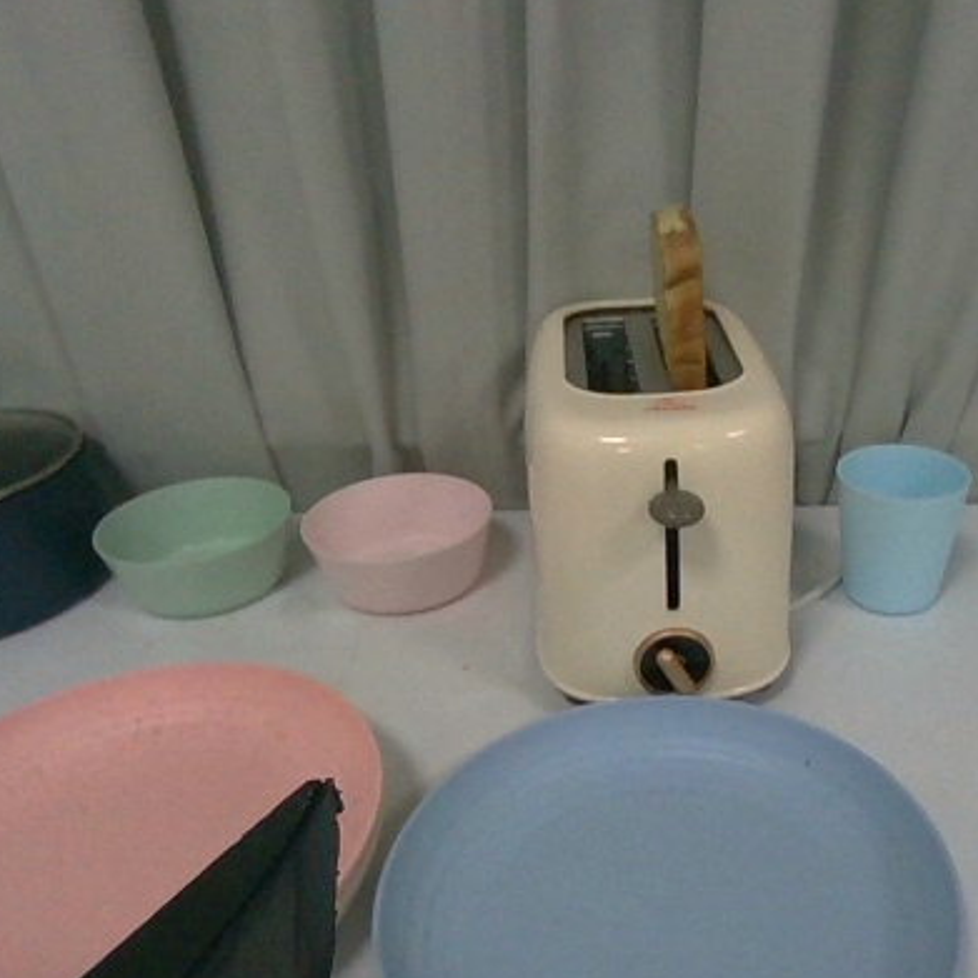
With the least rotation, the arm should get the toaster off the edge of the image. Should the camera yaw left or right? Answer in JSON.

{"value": "left"}

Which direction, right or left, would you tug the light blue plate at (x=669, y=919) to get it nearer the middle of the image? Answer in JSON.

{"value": "left"}

